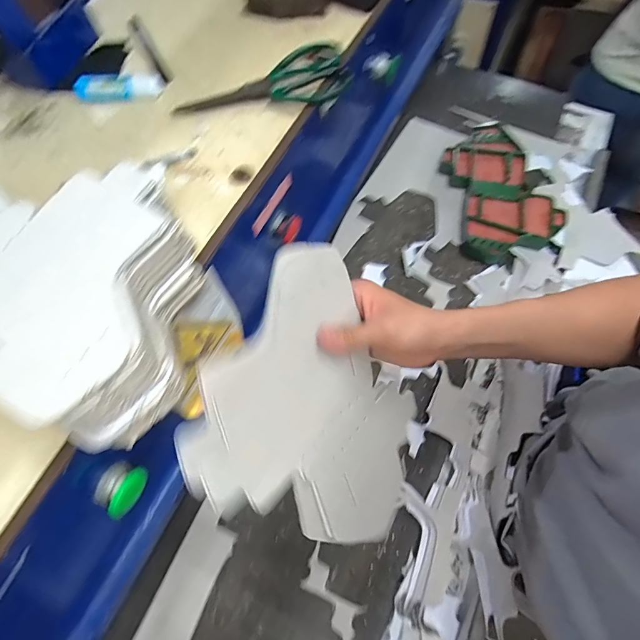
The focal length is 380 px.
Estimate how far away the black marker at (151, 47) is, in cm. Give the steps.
Opposite edges: (130, 18), (170, 82)
Real size across the line of sight: about 10.0 cm
Size in pixels = sqrt((170 - 130)^2 + (82 - 18)^2) = 75 px
Distance = focal length * real size / size in pixels = 380 * 10.0 / 75 = 50.7 cm
